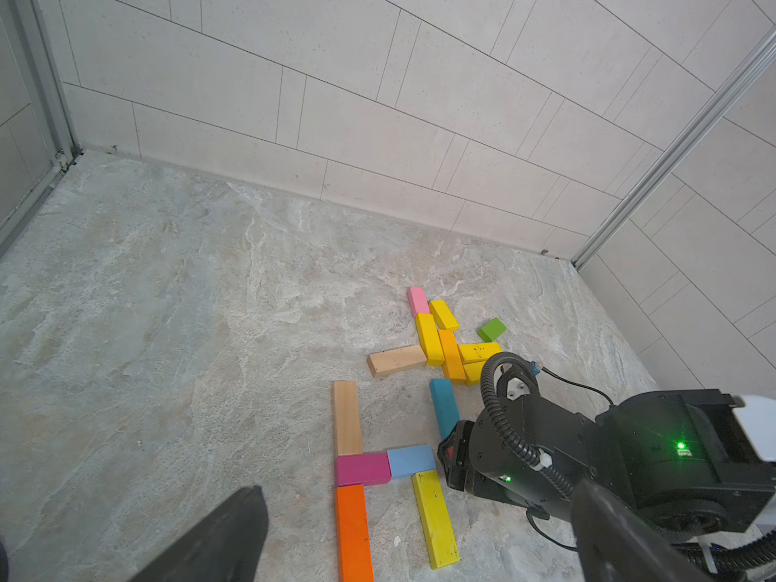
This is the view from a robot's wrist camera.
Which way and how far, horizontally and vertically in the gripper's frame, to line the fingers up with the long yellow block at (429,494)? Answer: right 0.4 in / down 9.9 in
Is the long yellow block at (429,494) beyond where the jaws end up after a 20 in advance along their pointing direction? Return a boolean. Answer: false
